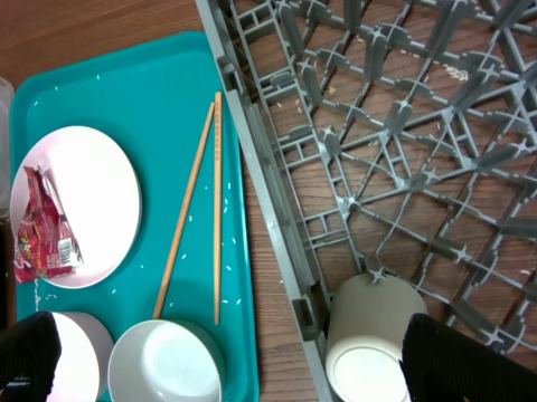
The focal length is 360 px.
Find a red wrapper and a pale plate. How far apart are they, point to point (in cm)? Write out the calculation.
Red wrapper: pixel (47, 255), depth ≈ 41.9 cm
Pale plate: pixel (77, 151), depth ≈ 42.7 cm
Difference across the image ≈ 12.6 cm
Depth difference = 42.7 - 41.9 = 0.8 cm
Total distance = sqrt(difference across the image^2 + depth difference^2) = sqrt(12.6^2 + 0.8^2) = 12.6 cm
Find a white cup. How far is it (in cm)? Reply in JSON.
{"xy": [375, 307], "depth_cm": 25.4}
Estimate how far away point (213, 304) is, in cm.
37.5
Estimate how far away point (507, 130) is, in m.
0.29
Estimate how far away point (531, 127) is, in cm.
27.9
